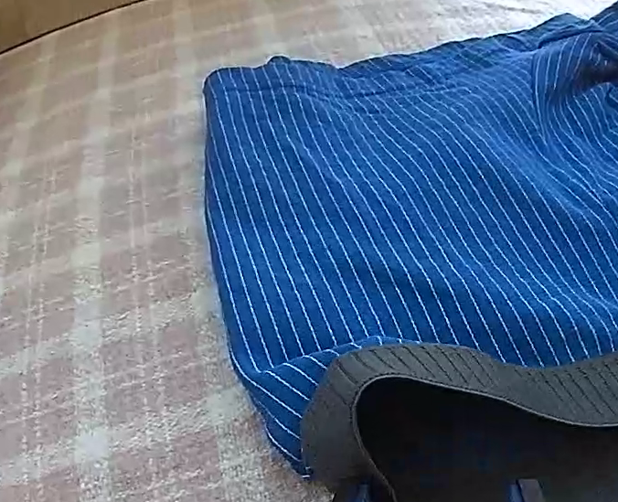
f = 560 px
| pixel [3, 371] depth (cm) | 17.7 |
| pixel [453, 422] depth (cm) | 13.8 |
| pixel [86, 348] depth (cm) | 17.8 |
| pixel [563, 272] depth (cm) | 16.4 |
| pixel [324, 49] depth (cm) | 28.6 |
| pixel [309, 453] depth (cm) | 12.4 |
